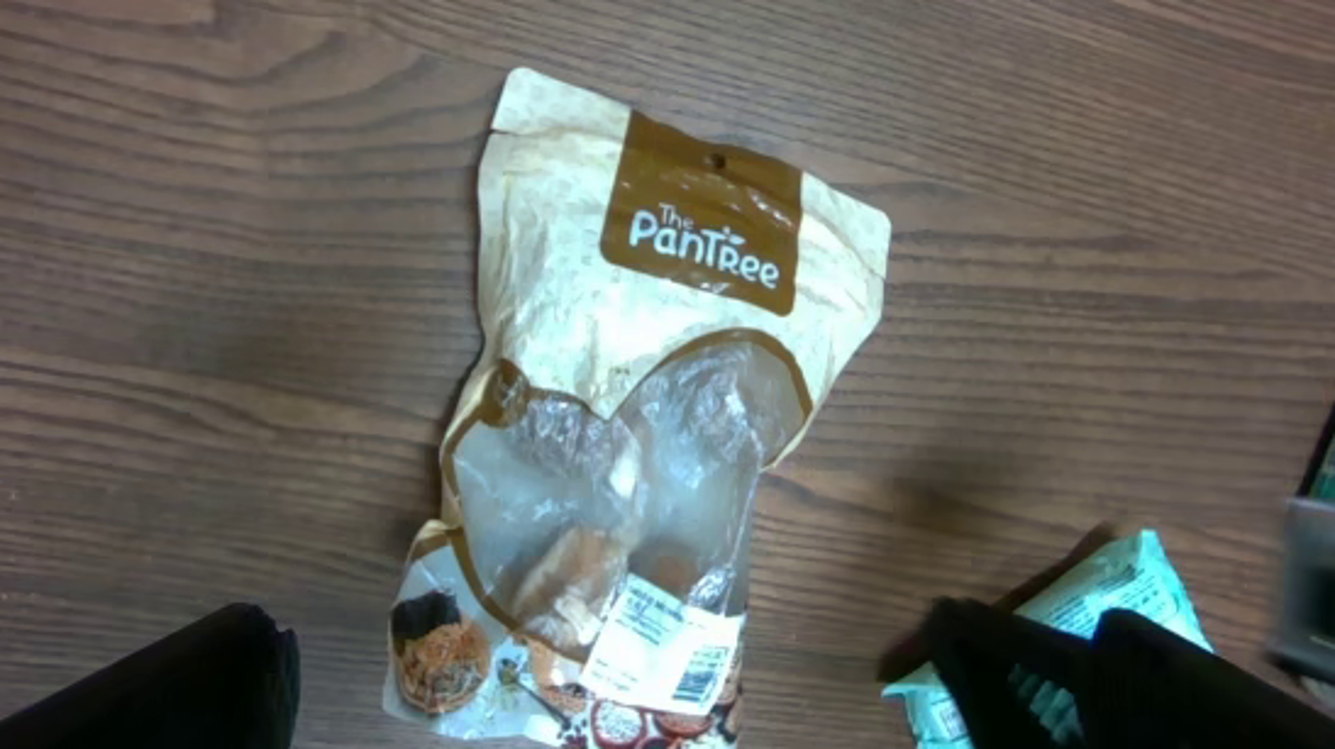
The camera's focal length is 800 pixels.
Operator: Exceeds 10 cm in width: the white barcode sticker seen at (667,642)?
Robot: no
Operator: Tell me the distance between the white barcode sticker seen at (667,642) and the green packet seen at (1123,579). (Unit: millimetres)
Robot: About 190 mm.
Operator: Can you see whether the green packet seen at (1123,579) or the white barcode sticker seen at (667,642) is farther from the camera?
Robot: I think the green packet.
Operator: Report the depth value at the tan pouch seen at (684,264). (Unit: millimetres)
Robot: It's about 261 mm away.
